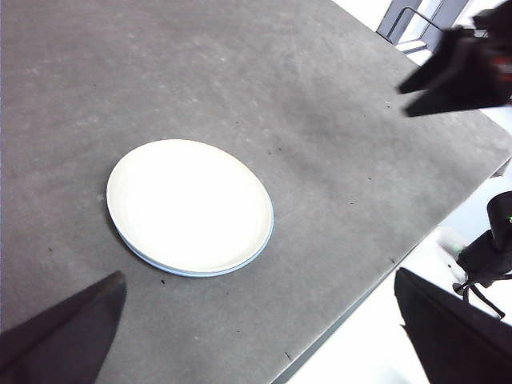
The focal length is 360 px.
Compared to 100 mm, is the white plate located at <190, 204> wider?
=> yes
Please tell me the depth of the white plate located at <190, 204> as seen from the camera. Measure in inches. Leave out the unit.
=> 18.7
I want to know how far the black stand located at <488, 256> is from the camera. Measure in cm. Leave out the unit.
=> 51.2
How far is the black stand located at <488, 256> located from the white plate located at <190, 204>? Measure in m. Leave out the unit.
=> 0.420
